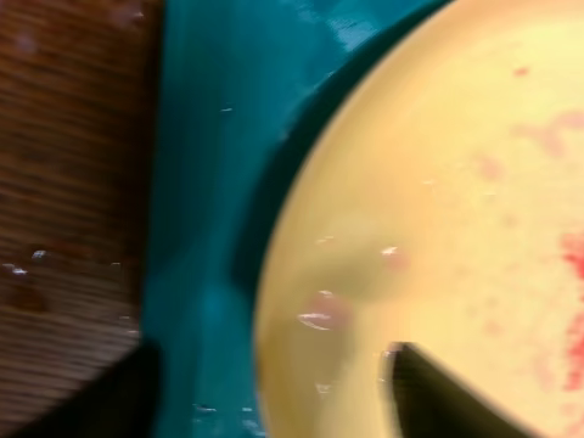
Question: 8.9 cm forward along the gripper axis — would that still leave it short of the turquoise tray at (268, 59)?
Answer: no

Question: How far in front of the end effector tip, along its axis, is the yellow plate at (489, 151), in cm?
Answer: 3.6 cm more.

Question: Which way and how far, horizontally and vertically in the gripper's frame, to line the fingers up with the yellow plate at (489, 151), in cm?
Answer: The gripper should go 6.0 cm right and 4.1 cm up.

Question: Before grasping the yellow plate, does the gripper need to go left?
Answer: no

